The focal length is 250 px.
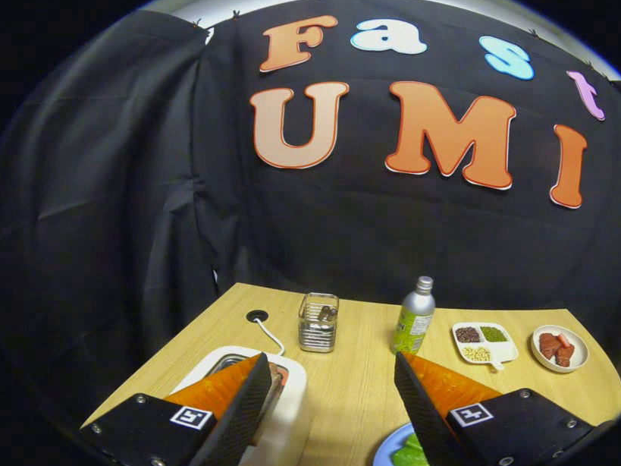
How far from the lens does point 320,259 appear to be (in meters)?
0.763

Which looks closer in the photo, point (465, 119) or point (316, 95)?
point (465, 119)

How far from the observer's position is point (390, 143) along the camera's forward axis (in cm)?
58.3

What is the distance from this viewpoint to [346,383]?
1.142ft

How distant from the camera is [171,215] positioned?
0.700m

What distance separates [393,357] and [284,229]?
527 millimetres

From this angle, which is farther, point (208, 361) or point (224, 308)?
point (224, 308)

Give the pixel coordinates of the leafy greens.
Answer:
(411, 463)

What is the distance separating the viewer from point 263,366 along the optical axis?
0.127 m

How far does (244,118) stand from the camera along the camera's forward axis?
718mm

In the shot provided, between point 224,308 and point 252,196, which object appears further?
point 252,196

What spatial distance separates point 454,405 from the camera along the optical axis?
0.064 m

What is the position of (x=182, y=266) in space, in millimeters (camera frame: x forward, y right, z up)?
(760, -438, -120)

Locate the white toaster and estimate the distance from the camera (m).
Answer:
(286,427), 0.140 m

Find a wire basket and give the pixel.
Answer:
[318,322]

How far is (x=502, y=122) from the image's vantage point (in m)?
0.448

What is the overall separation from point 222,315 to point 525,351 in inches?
29.58

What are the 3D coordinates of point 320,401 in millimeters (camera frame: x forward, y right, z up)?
(305, 8, -303)

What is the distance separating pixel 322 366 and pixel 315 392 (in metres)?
0.068

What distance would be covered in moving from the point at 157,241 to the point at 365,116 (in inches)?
28.62

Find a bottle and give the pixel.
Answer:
[414, 316]
